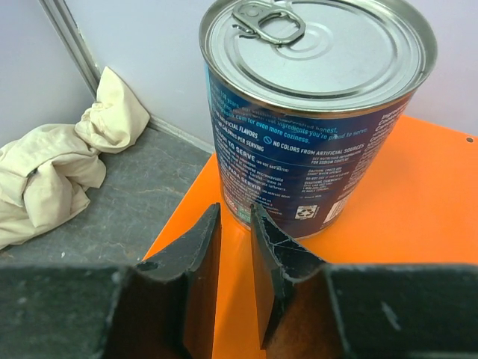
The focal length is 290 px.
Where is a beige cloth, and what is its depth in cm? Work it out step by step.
Position in the image: (60, 165)
Edge pixels: (34, 128), (89, 201)
Apparent span = √((89 - 34)² + (201 - 128)²) = 91 px
Actual span ≈ 17.2 cm
Depth = focal length × actual span / apparent span = 290 × 17.2 / 91 = 54.8 cm
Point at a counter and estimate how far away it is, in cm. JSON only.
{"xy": [388, 239], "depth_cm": 17.8}
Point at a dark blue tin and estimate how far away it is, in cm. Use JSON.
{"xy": [299, 157], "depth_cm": 10.9}
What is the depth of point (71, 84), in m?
0.669
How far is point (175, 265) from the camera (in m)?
0.075
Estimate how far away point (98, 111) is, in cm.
65.1
